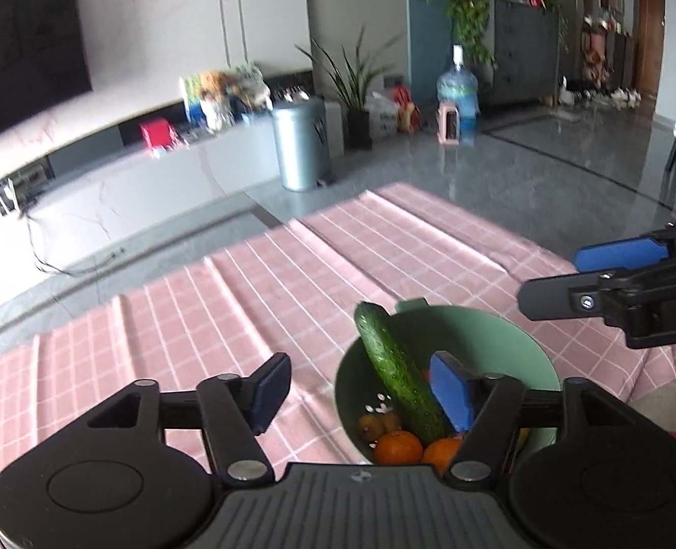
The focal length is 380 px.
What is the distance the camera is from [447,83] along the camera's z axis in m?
2.198

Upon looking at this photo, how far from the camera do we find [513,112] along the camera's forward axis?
109.45 inches

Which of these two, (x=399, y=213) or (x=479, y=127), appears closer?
(x=399, y=213)

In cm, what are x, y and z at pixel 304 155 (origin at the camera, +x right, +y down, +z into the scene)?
(-15.8, -53.9, 166.5)

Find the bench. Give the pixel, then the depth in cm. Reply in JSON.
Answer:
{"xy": [215, 306], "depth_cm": 52.9}

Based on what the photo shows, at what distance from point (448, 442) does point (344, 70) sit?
2.169 meters

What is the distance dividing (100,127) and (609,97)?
5.354 meters

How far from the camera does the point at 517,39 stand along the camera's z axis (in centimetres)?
230.7

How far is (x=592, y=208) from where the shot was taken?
145.1cm

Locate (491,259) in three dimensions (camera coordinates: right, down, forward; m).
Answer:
(0.236, -0.022, 0.551)

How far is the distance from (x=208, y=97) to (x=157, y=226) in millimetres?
673

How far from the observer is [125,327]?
50.2cm

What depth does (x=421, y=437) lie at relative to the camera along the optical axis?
315 millimetres

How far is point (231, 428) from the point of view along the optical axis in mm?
75

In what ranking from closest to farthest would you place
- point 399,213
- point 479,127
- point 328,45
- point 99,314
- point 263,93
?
point 99,314
point 399,213
point 263,93
point 328,45
point 479,127

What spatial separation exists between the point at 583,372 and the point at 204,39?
199.5cm

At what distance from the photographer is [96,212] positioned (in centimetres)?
144.0

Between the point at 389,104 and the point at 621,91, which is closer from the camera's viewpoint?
the point at 389,104
